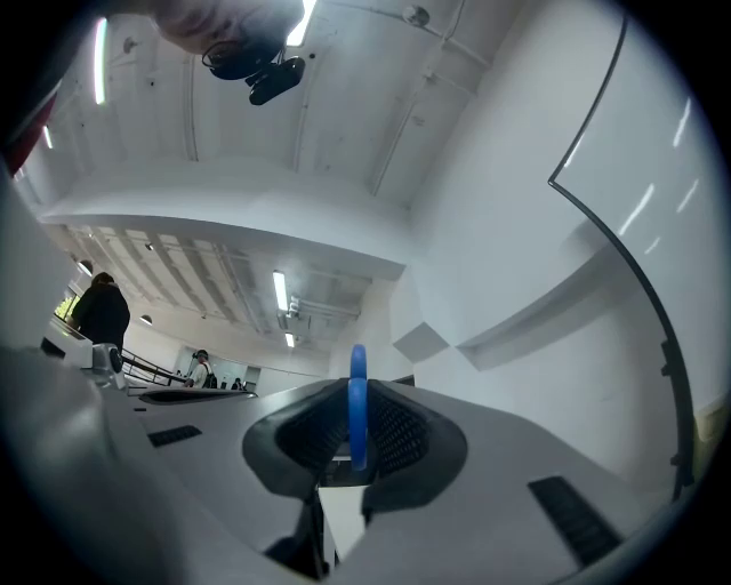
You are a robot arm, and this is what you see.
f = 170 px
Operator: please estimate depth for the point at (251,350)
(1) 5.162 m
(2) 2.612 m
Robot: 1
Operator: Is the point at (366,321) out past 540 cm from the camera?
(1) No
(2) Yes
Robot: 1
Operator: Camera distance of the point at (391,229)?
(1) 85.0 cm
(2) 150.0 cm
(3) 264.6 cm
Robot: 2
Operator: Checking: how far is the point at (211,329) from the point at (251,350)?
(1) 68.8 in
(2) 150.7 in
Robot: 1
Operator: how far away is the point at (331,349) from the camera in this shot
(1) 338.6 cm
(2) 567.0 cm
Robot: 2
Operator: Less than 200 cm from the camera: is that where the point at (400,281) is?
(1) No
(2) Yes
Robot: 2
